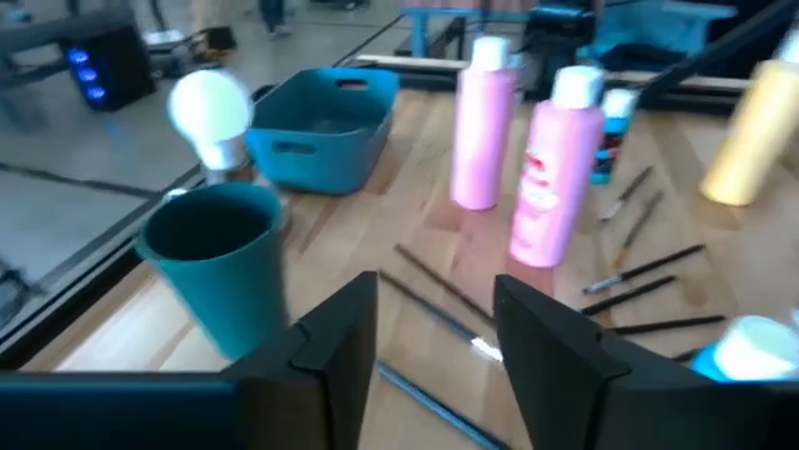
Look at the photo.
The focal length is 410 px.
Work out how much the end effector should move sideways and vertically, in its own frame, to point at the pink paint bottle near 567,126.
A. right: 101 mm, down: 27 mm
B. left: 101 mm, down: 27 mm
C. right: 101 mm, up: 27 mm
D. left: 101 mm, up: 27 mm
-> C
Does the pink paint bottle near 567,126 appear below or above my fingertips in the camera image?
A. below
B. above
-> B
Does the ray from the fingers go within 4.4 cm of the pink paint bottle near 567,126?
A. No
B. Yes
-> A
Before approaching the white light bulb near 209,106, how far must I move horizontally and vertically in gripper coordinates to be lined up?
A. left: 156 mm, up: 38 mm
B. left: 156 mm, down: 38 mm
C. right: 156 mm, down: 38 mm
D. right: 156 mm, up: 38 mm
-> A
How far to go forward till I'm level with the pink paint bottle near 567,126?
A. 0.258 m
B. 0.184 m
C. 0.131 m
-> B
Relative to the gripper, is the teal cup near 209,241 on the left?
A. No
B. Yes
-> B
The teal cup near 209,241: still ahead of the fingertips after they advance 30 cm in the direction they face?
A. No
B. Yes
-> A
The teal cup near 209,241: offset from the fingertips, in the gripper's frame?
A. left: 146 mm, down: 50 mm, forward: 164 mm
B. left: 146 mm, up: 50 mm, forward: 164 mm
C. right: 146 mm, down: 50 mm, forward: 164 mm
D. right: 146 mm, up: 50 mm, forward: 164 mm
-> A
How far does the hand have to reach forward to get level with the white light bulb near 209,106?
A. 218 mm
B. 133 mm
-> A
